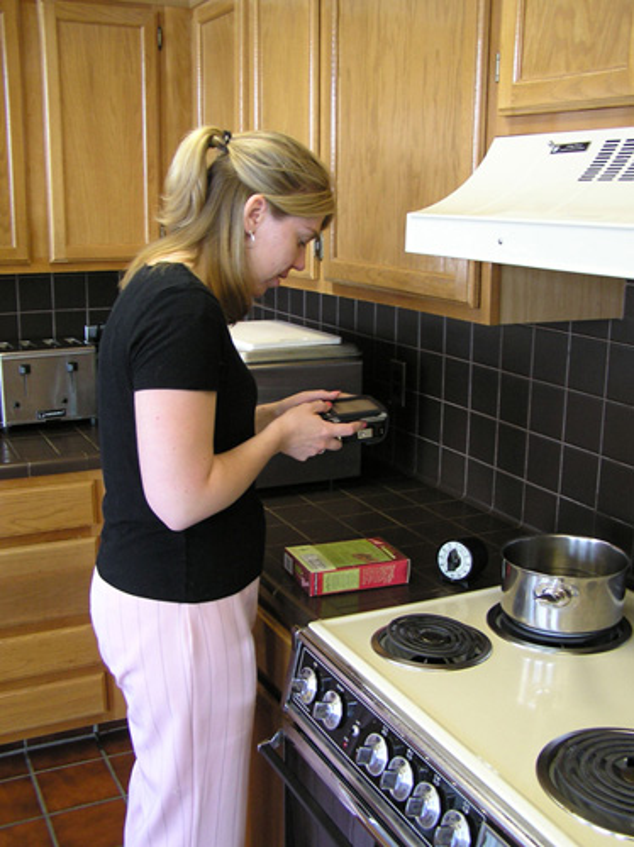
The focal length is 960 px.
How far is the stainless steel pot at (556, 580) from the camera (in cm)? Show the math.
Opposite edges: (501, 586), (626, 586)
Real span ≈ 18.9 cm
Span in the image = 626 - 501 = 125 px
Depth = focal length × real span / span in the image = 960 × 18.9 / 125 = 145.2 cm
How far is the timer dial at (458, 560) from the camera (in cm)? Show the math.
Opposite edges: (436, 560), (488, 560)
Real span ≈ 9.2 cm
Span in the image = 488 - 436 = 52 px
Depth = focal length × real span / span in the image = 960 × 9.2 / 52 = 169.8 cm
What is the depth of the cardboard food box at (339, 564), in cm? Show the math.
Opposite edges: (287, 573), (409, 560)
Real span ≈ 21.6 cm
Span in the image = √((409 - 287)² + (573 - 560)²) = 123 px
Depth = focal length × real span / span in the image = 960 × 21.6 / 123 = 168.6 cm
